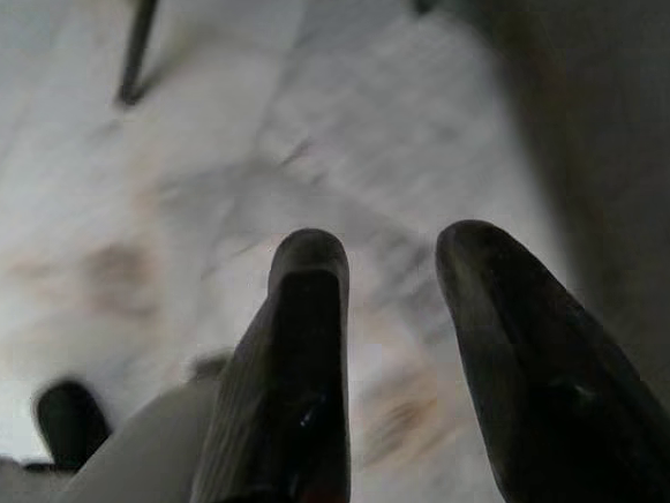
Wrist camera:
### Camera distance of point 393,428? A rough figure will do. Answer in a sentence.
Looking through the camera, point 393,428 is about 64 cm away.

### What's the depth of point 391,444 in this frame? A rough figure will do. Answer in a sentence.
The camera is separated from point 391,444 by 64 cm.

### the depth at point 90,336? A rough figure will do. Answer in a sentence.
The distance between the lens and point 90,336 is 63 cm.

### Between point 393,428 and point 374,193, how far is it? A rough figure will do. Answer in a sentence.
The segment joining point 374,193 and point 393,428 has a length of 32 cm.

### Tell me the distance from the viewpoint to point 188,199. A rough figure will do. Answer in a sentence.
The depth at point 188,199 is 64 cm.

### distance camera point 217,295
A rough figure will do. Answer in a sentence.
The camera sees point 217,295 at a depth of 63 cm.

